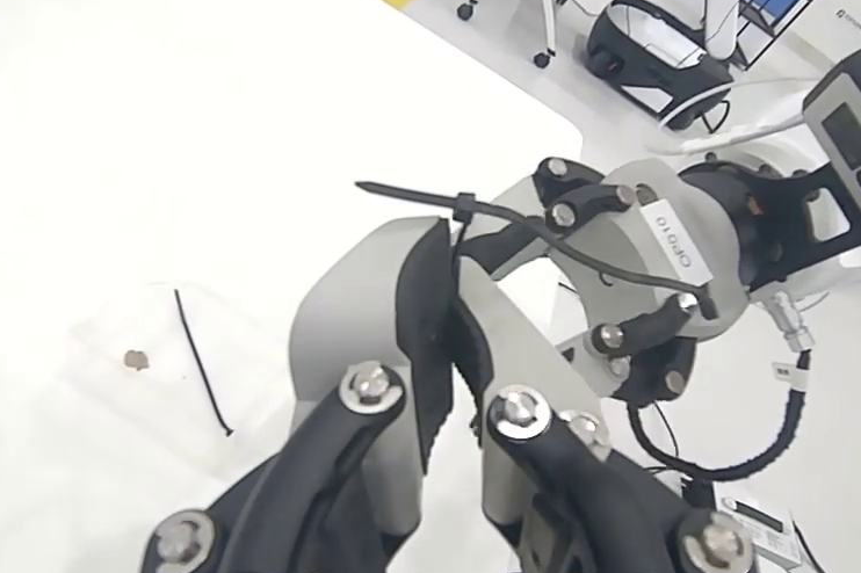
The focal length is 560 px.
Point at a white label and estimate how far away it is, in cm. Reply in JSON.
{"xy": [673, 237], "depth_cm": 20.4}
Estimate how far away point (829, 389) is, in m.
2.041
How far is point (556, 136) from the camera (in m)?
0.714
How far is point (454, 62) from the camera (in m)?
0.714
